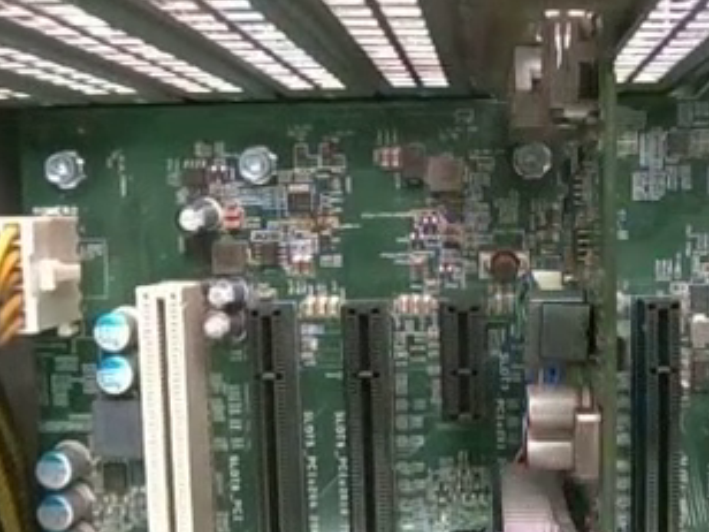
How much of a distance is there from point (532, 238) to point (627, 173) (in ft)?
0.08

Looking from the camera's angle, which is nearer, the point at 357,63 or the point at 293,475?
the point at 357,63

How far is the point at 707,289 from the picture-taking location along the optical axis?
0.607 feet

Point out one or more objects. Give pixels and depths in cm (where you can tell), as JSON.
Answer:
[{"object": "green motherboard", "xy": [376, 194], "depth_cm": 19.6}, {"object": "gpu", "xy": [558, 427]}]

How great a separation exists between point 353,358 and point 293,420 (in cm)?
1.9

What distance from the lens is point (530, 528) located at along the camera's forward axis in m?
0.13

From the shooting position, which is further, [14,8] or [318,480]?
[318,480]

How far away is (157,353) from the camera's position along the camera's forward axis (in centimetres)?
19.1

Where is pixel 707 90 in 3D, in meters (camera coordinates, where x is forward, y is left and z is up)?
(0.183, -0.074, 0.037)

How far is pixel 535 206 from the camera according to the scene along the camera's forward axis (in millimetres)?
190

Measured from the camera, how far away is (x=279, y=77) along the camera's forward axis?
0.558 ft

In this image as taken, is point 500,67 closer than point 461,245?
Yes

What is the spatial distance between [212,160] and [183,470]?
66 millimetres

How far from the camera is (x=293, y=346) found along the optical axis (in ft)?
0.65

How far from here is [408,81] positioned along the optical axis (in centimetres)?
17.5

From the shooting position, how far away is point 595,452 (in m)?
0.12

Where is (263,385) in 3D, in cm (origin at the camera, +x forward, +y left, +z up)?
(19.6, 1.9, -2.6)

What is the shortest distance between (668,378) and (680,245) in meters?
0.03
